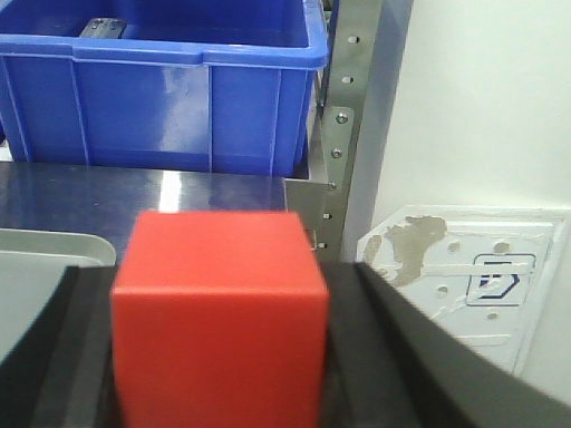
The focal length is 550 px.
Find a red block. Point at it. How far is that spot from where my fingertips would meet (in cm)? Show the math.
Where the fingertips would meet: at (215, 290), depth ≈ 12.0 cm
Red block: at (219, 327), depth ≈ 8.1 cm
Ahead = object depth - fingertip depth = 8.1 - 12.0 = -3.9 cm
Right of the fingertips ≈ 0.1 cm
Down from the fingertips ≈ -0.5 cm
Total distance = sqrt(ahead^2 + right^2 + down^2) = sqrt((-3.9)^2 + 0.1^2 + (-0.5)^2) = 3.9 cm
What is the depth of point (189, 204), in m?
0.53
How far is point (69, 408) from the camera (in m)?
0.07
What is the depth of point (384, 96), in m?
0.78
